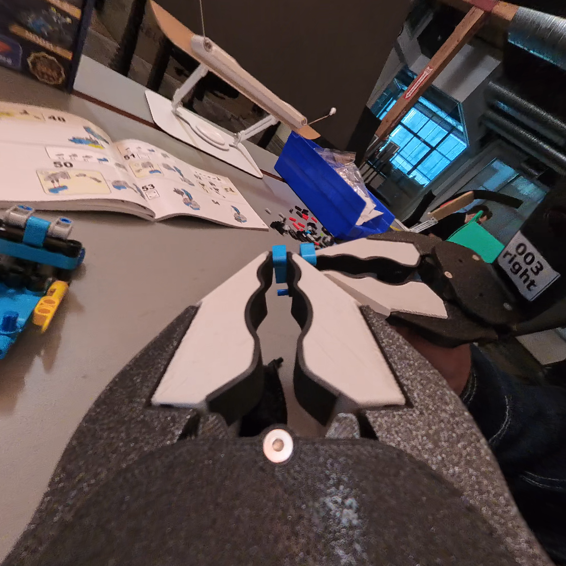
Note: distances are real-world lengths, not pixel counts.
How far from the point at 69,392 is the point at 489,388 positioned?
1.112ft

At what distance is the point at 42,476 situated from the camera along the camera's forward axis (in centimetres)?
10.9

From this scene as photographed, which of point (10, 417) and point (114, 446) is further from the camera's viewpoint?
point (10, 417)

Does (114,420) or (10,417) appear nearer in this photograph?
(114,420)

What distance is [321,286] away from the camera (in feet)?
0.344

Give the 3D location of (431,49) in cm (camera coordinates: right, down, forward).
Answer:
(259.6, -405.5, 442.7)

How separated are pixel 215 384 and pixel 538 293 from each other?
209 mm

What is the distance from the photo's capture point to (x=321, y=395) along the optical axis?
70 millimetres

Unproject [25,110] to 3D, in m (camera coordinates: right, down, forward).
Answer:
(-0.228, -0.153, 0.225)

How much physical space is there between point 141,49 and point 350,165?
11.774 ft

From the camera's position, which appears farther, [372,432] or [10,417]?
[10,417]

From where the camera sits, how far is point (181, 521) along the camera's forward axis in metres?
0.043

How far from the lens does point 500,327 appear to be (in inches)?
6.74

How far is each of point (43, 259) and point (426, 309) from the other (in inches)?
8.81

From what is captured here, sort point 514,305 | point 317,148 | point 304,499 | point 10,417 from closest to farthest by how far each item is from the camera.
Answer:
point 304,499
point 10,417
point 514,305
point 317,148

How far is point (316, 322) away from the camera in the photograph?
8.8 centimetres

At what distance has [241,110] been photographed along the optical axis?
294.9cm

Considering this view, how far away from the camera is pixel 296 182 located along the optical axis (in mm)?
629

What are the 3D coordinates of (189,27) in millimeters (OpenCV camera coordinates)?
(-117, -325, 322)

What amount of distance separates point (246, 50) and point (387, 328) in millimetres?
456

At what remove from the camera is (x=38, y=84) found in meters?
0.288

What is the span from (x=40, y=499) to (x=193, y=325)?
0.333 feet

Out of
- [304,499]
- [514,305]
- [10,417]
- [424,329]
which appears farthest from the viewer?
[514,305]
